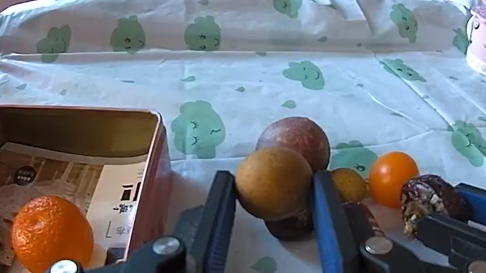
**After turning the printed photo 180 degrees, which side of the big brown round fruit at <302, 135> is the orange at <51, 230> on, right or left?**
right

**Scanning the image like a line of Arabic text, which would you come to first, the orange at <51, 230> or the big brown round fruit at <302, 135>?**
the big brown round fruit

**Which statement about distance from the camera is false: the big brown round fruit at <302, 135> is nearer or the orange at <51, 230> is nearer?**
the big brown round fruit is nearer

